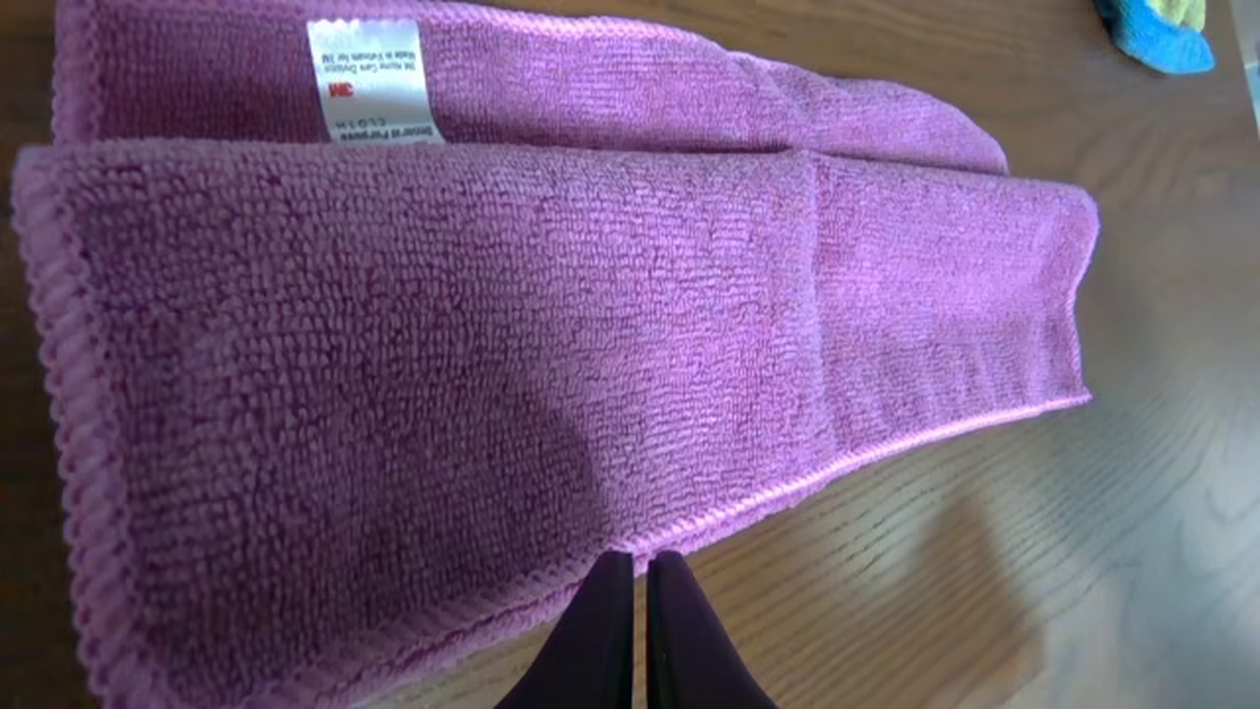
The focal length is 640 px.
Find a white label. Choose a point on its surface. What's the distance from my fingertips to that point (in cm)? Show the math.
Where the fingertips would meet: at (628, 582), depth ≈ 9.5 cm
White label: at (365, 50), depth ≈ 11.4 cm
Forward = object depth − fingertip depth = 11.4 − 9.5 = 1.9 cm
Right of the fingertips ≈ -4.7 cm
Down from the fingertips ≈ -8.9 cm
Straight-line distance = √(forward² + right² + down²) = √(1.9² + (-4.7)² + (-8.9)²) = 10.2 cm
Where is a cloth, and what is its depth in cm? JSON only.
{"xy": [461, 363], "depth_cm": 9.4}
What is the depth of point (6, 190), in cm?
9.2
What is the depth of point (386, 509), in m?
0.086
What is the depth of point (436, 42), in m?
0.122
